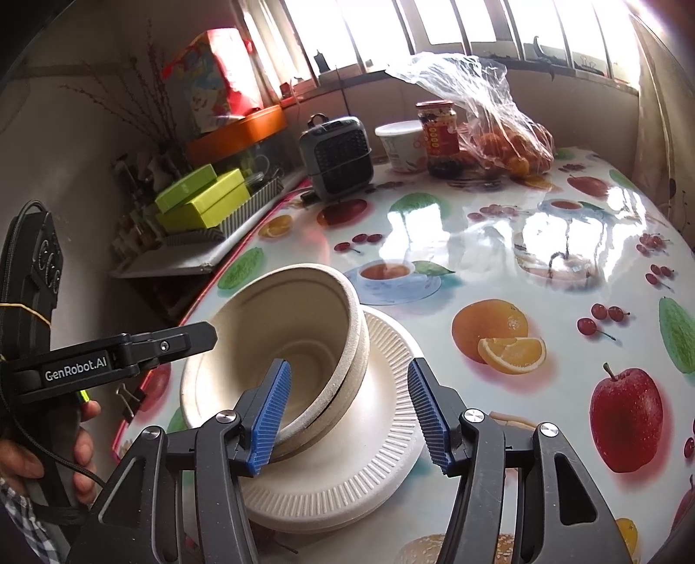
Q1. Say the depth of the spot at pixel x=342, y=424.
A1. 0.160 m

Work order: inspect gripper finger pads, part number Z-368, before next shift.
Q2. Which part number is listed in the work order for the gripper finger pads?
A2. Z-368

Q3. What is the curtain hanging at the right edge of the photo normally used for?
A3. A curtain is normally used to cover a window and block light or give privacy.

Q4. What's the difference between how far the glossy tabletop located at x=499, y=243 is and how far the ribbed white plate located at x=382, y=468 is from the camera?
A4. 0.134 m

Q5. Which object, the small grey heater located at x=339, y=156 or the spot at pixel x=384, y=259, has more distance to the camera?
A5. The small grey heater located at x=339, y=156

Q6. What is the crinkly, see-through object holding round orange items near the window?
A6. It is a clear plastic bag.

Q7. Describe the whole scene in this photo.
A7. A gripper with blue-padded jaws reaches toward a tilted pale bowl resting on a white plate with a ribbed rim. They sit on a table with a shiny cover printed with fruit and teacups. Behind them are a jar, a tub, a bag of round orange items, a small dark appliance and a shelf with boxes, beneath a bright barred window.

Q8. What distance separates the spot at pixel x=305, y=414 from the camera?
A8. 0.100 m

